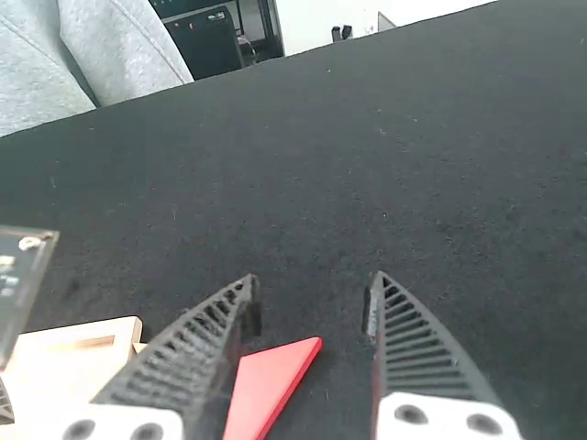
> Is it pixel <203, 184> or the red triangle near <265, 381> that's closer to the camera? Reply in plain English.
The red triangle near <265, 381> is nearer the lens.
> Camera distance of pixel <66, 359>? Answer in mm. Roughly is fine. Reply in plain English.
216 millimeters from the camera.
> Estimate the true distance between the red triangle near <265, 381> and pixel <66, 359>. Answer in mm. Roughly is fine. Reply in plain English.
About 111 millimeters.
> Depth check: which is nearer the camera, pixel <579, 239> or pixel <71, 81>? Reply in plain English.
The closer one is pixel <579, 239>.
